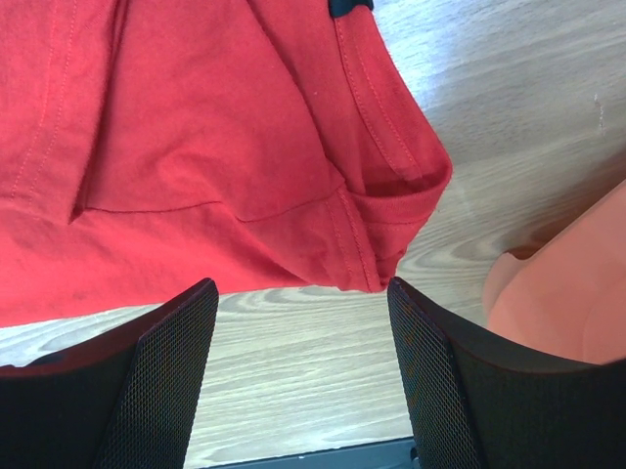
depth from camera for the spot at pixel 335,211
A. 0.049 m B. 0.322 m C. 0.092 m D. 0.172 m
D. 0.172 m
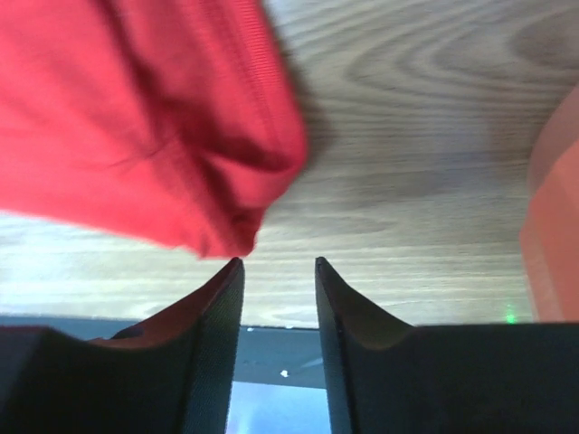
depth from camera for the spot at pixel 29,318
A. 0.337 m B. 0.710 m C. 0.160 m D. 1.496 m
A. 0.337 m
